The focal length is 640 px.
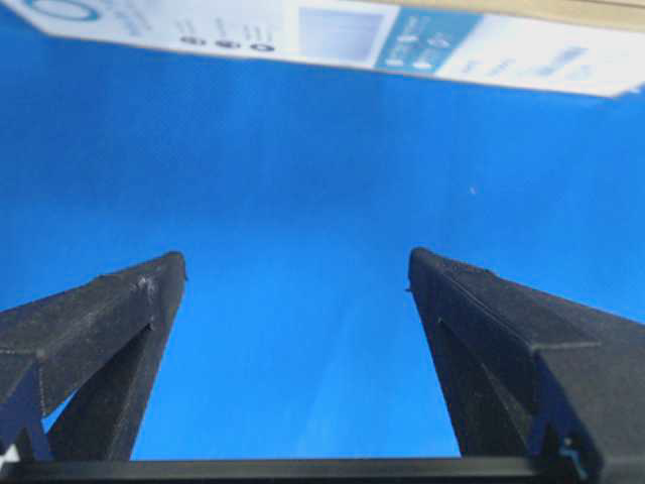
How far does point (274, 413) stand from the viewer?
23.2 cm

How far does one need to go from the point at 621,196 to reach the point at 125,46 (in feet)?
0.62

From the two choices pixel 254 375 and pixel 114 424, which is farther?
pixel 254 375

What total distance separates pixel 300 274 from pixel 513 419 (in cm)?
11.9

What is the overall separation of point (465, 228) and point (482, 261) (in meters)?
0.01

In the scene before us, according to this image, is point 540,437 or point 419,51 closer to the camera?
point 540,437

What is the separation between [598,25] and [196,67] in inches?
5.29

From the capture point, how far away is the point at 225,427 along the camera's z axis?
0.23m

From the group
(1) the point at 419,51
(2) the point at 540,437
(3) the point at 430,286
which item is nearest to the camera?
(2) the point at 540,437

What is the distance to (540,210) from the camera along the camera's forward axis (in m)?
0.24

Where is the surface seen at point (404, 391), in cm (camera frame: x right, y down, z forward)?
(3.4, 5.6, 23.3)

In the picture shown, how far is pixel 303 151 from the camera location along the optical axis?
23.4 cm

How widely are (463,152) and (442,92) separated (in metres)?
0.02

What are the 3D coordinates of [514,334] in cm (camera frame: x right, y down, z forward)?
(3.3, 1.5, 10.3)

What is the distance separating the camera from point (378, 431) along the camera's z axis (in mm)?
232

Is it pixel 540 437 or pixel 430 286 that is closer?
pixel 540 437

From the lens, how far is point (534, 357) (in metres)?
0.10

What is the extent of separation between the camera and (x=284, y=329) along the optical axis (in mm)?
234

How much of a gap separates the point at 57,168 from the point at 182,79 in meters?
0.06

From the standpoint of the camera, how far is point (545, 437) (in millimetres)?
94

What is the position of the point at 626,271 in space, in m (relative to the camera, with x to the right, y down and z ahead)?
(0.117, 0.013, 0.237)

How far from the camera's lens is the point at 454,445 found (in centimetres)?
23.2

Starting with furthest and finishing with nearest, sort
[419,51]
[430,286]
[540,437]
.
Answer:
[419,51], [430,286], [540,437]
